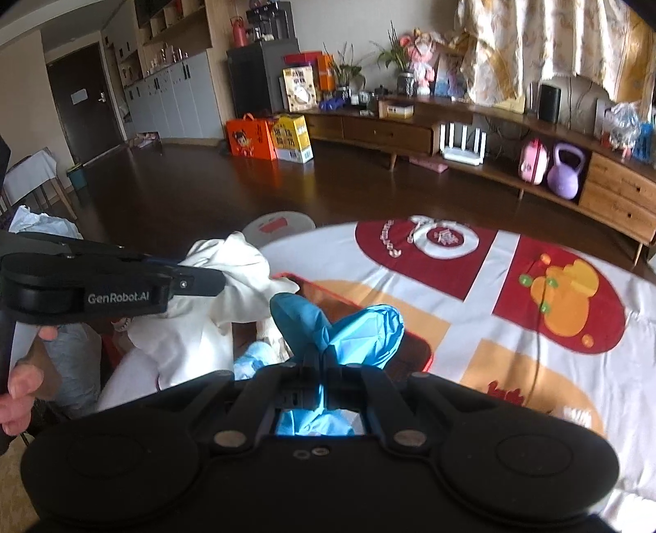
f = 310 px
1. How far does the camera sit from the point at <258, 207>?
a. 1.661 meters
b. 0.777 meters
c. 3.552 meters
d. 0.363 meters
a
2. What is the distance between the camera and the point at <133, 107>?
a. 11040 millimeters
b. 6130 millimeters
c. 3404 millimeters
c
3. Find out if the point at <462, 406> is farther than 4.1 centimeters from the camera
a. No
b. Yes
b
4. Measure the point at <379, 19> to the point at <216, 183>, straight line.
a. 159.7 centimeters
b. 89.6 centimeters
a
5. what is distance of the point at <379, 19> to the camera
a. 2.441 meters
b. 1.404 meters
b
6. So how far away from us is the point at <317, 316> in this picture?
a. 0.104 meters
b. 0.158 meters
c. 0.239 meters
b
